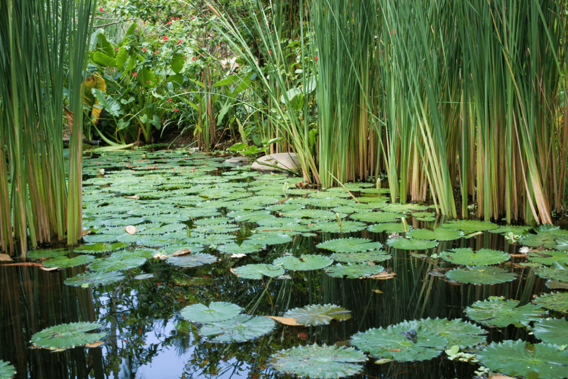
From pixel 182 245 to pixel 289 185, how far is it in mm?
1338

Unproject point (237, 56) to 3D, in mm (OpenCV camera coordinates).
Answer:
(-465, -1331, 4344)

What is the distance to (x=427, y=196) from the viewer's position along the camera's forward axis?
227 cm

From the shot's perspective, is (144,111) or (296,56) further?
(144,111)

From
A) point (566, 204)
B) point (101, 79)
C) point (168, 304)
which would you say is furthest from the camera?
point (101, 79)

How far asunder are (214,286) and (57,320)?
0.39 m

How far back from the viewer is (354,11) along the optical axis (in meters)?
2.32

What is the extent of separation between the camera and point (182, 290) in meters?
1.19

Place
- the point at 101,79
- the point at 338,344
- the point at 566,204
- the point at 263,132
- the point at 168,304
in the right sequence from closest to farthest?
the point at 338,344
the point at 168,304
the point at 566,204
the point at 263,132
the point at 101,79

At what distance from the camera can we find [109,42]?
19.9ft

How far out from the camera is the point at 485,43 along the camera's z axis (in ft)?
5.09

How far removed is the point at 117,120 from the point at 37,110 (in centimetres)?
524

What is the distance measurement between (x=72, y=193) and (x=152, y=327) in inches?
29.7

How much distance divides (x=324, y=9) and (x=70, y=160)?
154 centimetres

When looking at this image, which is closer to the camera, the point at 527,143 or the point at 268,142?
the point at 527,143

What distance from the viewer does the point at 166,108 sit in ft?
20.3

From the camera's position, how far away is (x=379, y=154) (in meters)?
2.71

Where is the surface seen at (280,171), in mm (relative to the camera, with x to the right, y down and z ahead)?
(-30, -143, 3523)

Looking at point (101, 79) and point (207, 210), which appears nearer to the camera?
point (207, 210)

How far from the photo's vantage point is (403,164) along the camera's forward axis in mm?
2098

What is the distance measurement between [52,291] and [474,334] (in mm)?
1068

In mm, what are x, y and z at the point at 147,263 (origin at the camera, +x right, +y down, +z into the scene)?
(-443, 239, 1413)

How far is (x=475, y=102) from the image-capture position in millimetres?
1654
